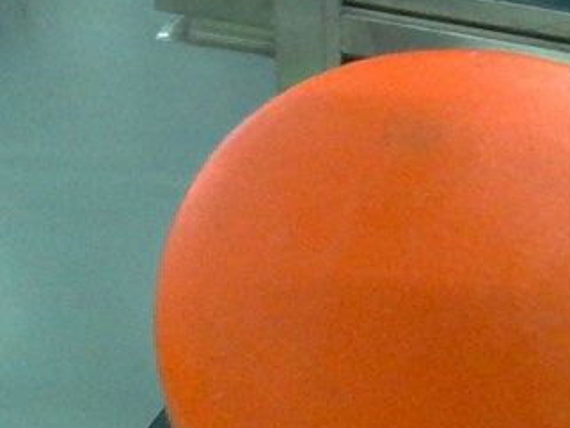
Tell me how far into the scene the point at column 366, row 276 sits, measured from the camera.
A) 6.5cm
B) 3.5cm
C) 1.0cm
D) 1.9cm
A)
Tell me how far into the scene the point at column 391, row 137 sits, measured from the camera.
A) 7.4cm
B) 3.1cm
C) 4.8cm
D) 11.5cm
A)
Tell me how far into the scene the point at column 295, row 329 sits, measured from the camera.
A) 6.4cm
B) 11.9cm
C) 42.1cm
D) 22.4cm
A)
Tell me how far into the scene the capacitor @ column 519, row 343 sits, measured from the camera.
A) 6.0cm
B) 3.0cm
A)
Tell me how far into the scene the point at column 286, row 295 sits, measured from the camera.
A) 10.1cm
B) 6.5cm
B)
